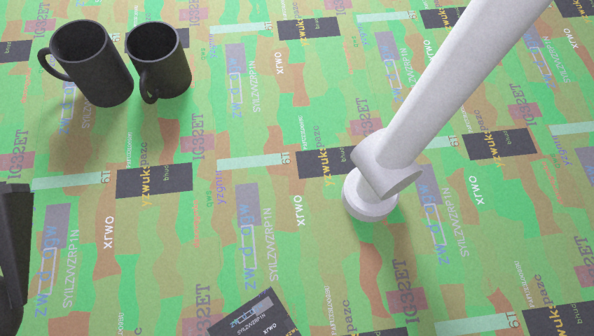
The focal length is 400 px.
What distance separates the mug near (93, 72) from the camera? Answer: 563 mm
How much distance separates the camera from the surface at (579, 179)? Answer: 609 mm
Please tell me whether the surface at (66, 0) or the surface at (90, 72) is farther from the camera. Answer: The surface at (66, 0)
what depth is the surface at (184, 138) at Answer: 619 mm
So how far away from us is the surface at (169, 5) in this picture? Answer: 732 mm
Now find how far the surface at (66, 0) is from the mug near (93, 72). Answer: 275 mm
